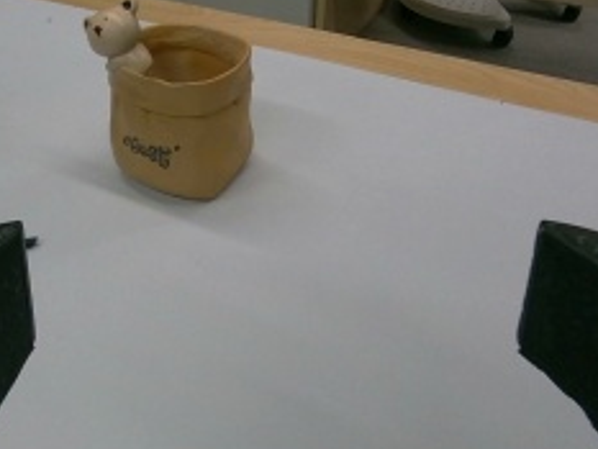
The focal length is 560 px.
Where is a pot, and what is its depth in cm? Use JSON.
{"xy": [183, 116], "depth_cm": 28.3}
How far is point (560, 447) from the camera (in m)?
0.207
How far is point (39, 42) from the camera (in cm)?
49.6
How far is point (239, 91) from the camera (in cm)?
29.1
